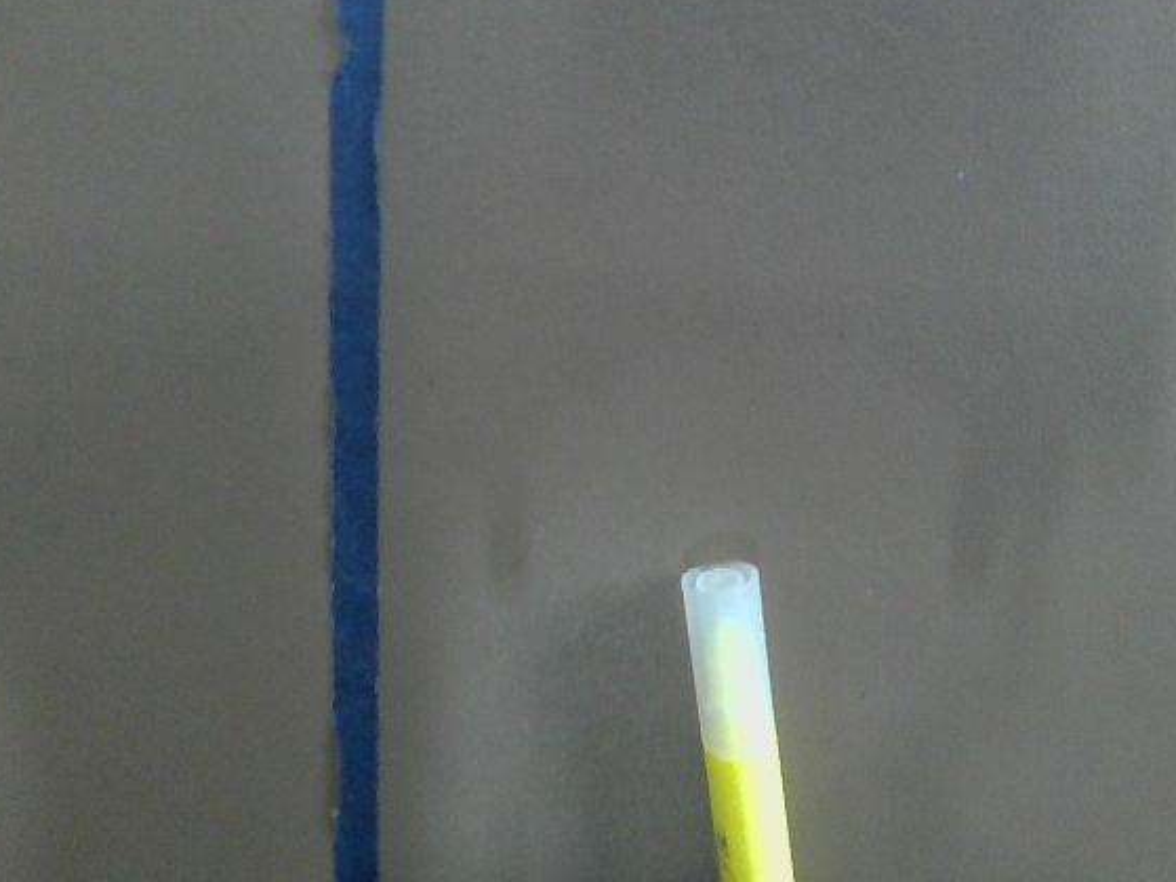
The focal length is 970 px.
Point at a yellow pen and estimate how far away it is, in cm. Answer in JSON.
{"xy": [722, 596], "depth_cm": 19.9}
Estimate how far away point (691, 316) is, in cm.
19.3
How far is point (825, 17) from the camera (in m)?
0.183
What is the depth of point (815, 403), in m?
0.196
